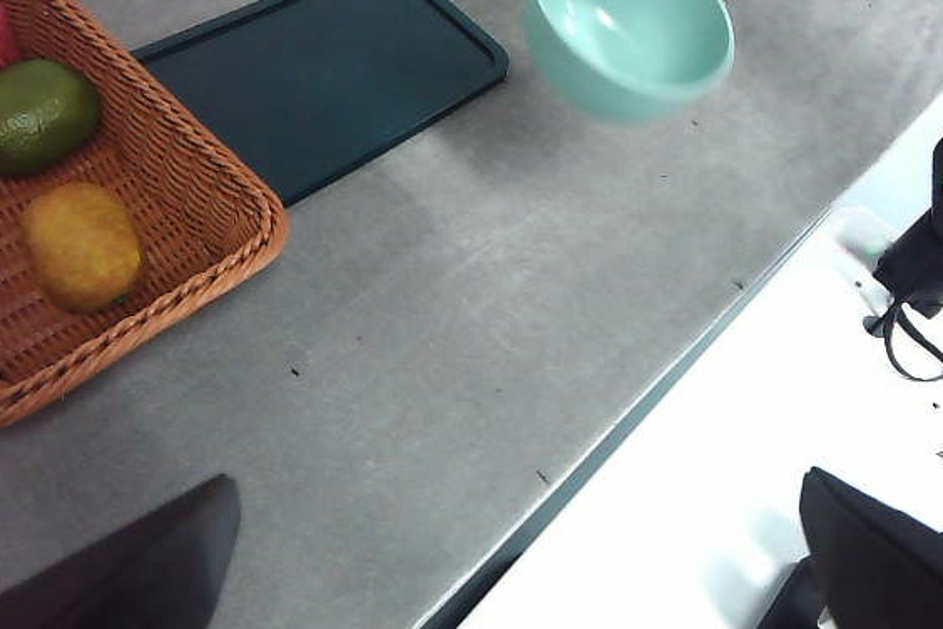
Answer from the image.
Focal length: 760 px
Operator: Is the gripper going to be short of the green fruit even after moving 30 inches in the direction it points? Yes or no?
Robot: No.
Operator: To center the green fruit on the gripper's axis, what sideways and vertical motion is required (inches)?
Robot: 10.8 inches left, 0.9 inches up.
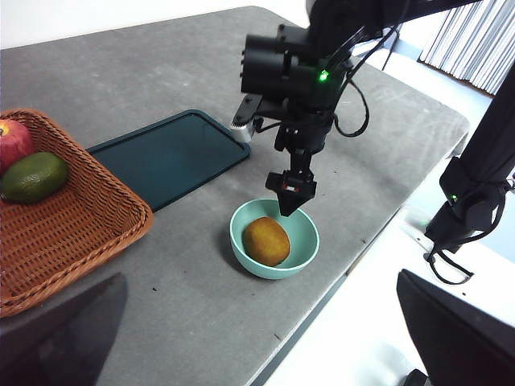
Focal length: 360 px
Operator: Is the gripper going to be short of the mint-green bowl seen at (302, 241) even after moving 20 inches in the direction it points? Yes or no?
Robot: No.
